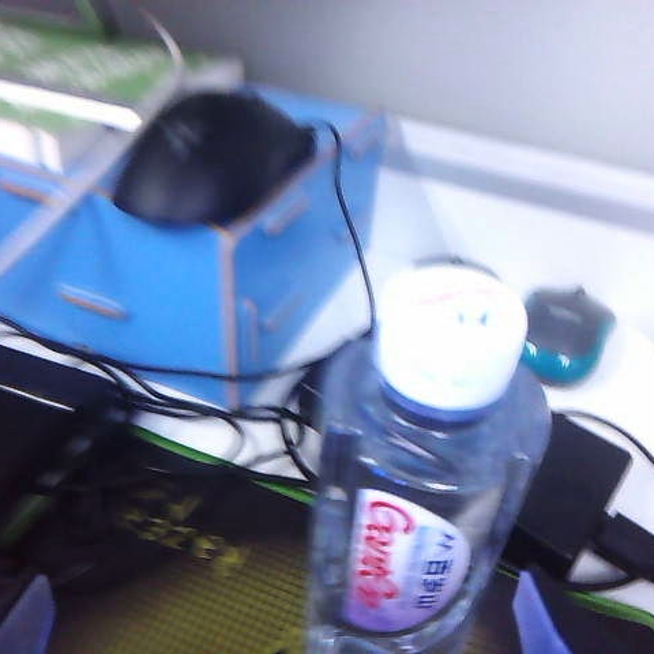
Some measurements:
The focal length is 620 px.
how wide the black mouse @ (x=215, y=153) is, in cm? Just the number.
6.9
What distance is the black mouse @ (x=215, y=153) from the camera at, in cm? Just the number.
29.4
